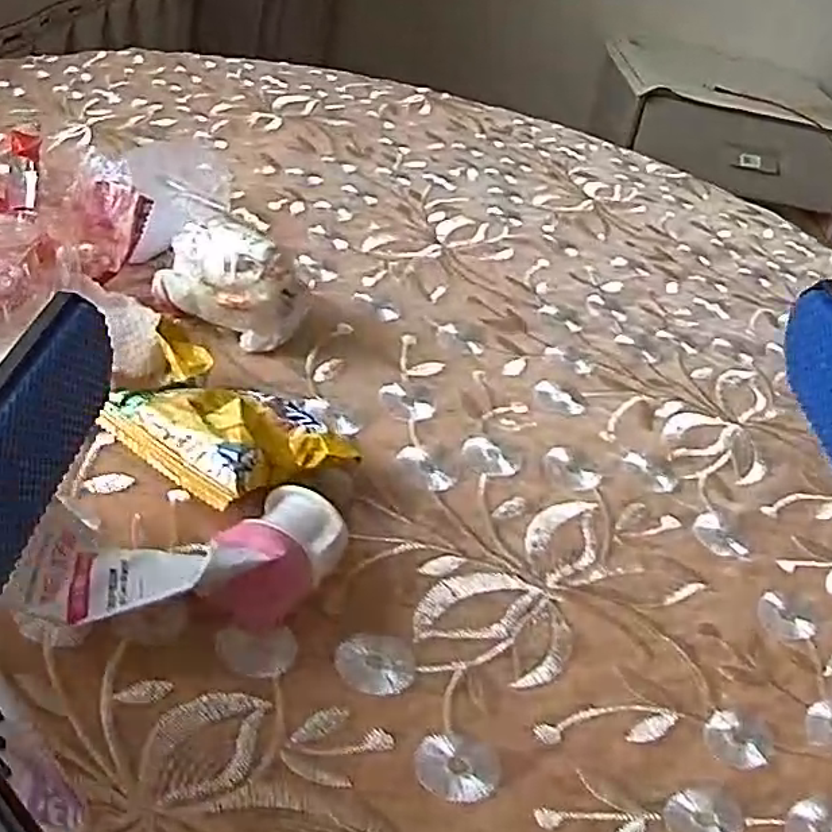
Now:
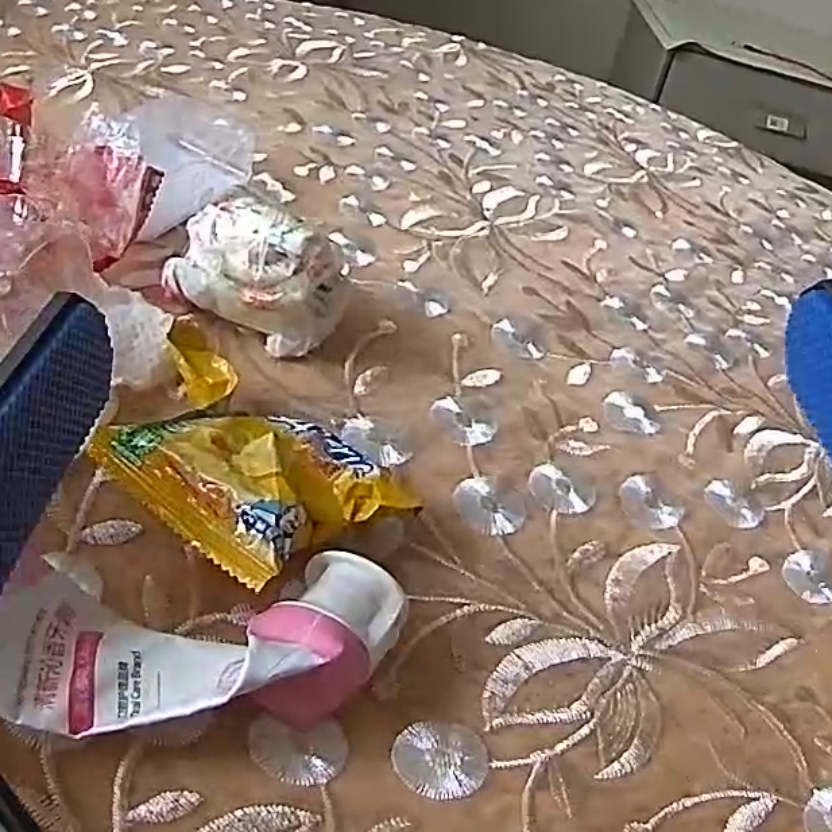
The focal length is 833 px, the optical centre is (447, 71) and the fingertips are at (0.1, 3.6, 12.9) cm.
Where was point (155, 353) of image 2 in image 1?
[146, 346]
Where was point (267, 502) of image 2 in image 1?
[231, 444]
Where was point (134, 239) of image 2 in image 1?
[129, 259]
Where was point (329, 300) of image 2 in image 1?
[293, 303]
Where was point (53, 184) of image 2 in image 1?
[61, 209]
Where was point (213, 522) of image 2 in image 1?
[187, 461]
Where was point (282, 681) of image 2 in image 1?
[240, 575]
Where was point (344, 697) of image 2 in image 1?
[294, 603]
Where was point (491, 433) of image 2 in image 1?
[432, 411]
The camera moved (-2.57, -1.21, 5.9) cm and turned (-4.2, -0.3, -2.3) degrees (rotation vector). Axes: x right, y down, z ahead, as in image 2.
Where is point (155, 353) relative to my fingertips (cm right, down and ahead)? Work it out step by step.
In image 1: (146, 346)
Lens distortion: significant, but it mostly cancels in the depth
Corrected for the turn = (146, 346) rotated by (4.2, 0.3, 2.3) degrees = (148, 268)
Parallax in y = 268 - 353 = -85 px
Pixels from centre = 268 - 71 = 197 px
Depth = (focal length * move down - pixels from centre * move ahead) / parallax = (833 * (-1.21) - 197 * 5.9) / (-85) = (-1007.93 - 1162.3) / (-85) = -2170.23 / (-85) = 25.5 cm
Right of the camera ~ -9.8 cm
Down from the camera ~ 9.5 cm
From the fingertips = (right, down, depth) - fingertips = (-9.8, 9.5, 25.5) - (0.1, 3.6, 12.9) = (-9.9, 5.9, 12.6) cm
Between the fingers? no
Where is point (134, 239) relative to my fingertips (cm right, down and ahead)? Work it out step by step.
In image 1: (129, 259)
Lens distortion: significant, but it mostly cancels in the depth
Corrected for the turn = (129, 259) rotated by (4.2, 0.3, 2.3) degrees = (132, 183)
Parallax in y = 183 - 239 = -56 px
Pixels from centre = 183 - 71 = 112 px
Depth = (focal length * move down - pixels from centre * move ahead) / parallax = (833 * (-1.21) - 112 * 5.9) / (-56) = (-1007.93 - 660.8) / (-56) = -1668.73 / (-56) = 29.8 cm
Right of the camera ~ -12.0 cm
Down from the camera ~ 6.4 cm
From the fingertips = (right, down, depth) - fingertips = (-12.0, 6.4, 29.8) - (0.1, 3.6, 12.9) = (-12.1, 2.8, 16.9) cm
Between the fingers? no
